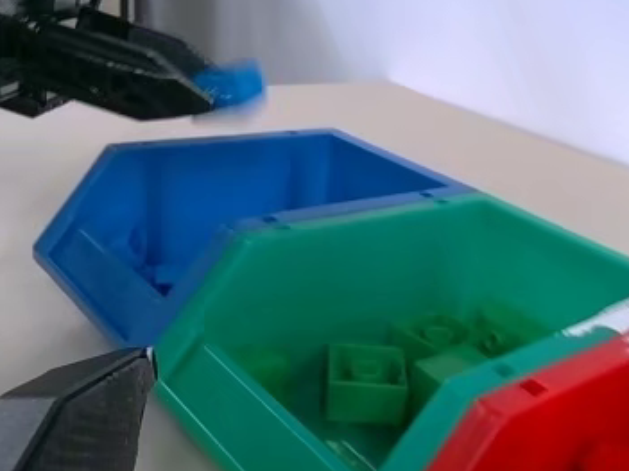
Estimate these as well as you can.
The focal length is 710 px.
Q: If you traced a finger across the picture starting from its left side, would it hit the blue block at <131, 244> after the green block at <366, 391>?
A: no
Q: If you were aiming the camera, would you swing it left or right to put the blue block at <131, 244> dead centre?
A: left
